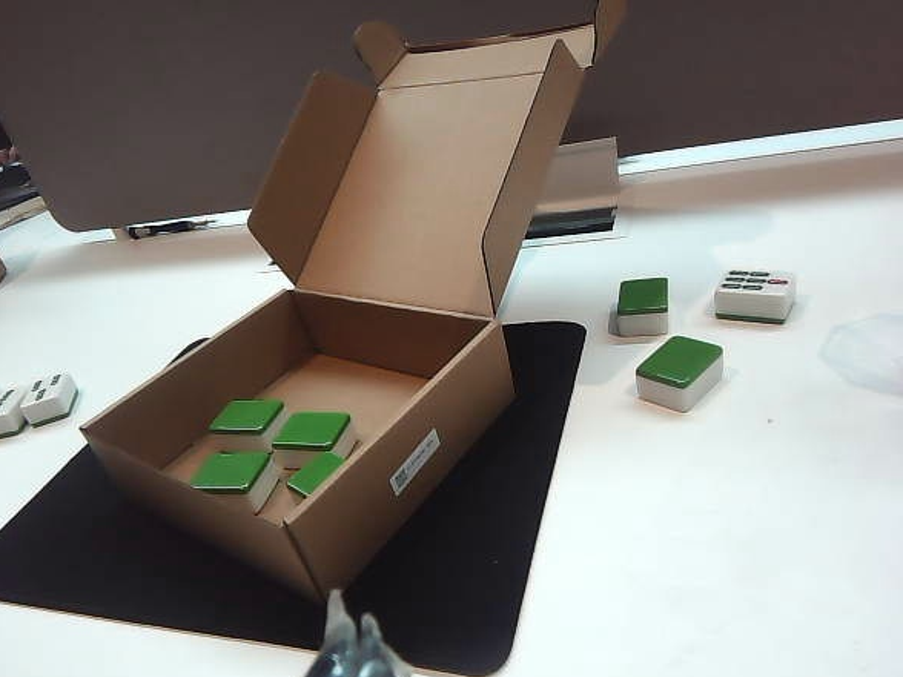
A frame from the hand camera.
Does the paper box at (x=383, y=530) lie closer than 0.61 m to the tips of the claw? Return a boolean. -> true
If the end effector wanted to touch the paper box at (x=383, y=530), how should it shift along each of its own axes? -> left: 0.015 m, down: 0.190 m, forward: 0.211 m
